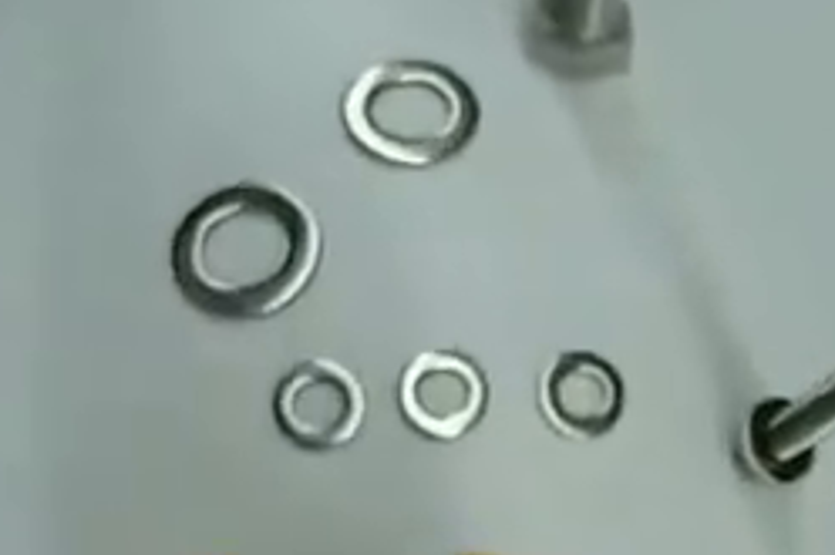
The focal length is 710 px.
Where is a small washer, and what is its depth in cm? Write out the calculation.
Location: (439, 391)
Edge pixels: (398, 395), (486, 395)
Span in pixels = 486 - 398 = 88 px
Actual span ≈ 1.9 cm
Distance = focal length × actual span / span in pixels = 710 × 1.9 / 88 = 15.3 cm
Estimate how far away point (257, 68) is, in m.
0.203
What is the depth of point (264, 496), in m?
0.141
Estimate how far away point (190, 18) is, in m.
0.218
